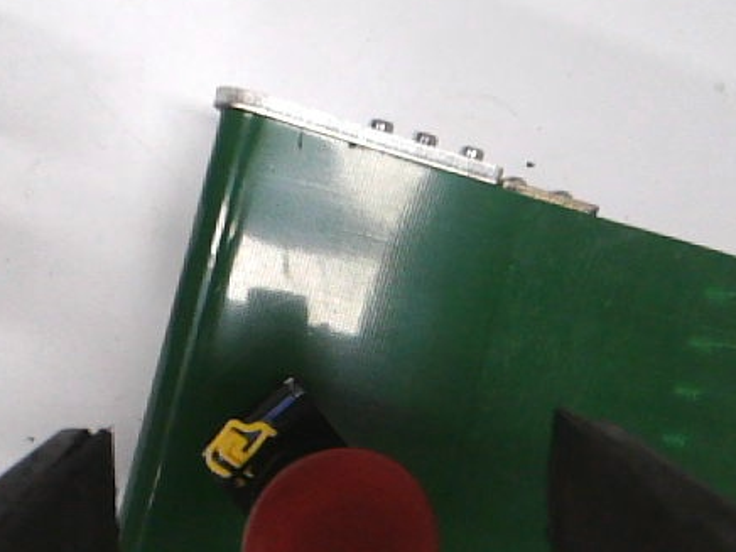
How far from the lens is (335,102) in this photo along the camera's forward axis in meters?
0.29

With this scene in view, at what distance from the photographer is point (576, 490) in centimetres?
11.0

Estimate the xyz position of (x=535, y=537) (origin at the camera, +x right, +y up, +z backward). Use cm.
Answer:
(5.0, -7.8, -24.8)

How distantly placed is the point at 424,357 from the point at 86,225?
124mm

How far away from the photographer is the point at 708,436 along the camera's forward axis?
260 mm

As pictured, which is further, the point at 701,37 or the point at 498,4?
the point at 701,37

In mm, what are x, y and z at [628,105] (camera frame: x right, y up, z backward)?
(99, 65, -323)

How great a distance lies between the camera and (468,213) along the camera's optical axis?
237 mm

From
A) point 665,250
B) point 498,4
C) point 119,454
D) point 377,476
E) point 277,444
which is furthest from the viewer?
point 498,4

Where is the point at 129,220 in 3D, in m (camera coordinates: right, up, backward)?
(-0.081, 0.019, -0.279)

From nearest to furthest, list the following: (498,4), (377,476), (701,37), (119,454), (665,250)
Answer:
(377,476), (665,250), (119,454), (498,4), (701,37)

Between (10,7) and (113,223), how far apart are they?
0.08m

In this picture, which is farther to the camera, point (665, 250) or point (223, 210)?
point (665, 250)

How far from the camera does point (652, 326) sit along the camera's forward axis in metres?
0.25

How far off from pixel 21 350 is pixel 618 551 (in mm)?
228

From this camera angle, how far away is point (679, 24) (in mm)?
326

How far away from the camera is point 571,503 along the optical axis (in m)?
0.11

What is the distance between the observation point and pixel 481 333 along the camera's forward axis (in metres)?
0.24

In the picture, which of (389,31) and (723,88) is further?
(723,88)

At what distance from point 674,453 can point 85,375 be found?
0.19 m

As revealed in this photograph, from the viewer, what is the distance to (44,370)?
0.903 feet

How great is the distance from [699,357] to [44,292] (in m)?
0.21

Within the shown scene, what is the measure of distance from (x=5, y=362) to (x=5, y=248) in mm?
38
